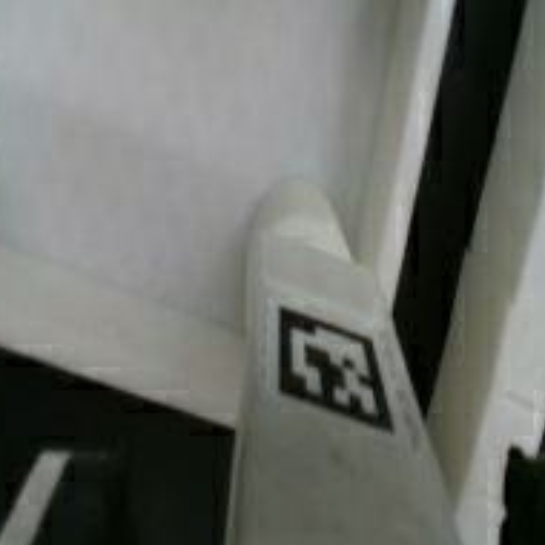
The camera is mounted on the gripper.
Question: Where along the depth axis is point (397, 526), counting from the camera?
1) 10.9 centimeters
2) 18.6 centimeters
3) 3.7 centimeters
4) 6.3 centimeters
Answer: 4

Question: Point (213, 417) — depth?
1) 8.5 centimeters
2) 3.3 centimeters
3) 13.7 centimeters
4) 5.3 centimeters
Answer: 3

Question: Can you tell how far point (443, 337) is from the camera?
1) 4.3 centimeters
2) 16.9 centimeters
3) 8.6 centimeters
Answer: 2

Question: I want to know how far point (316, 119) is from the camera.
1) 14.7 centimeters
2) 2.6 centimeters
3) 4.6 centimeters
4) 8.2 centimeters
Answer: 1

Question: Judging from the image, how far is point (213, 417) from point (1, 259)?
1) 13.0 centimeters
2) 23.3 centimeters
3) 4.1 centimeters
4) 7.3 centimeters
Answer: 4

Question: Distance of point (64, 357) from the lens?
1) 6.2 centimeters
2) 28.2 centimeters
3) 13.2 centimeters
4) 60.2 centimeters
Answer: 3

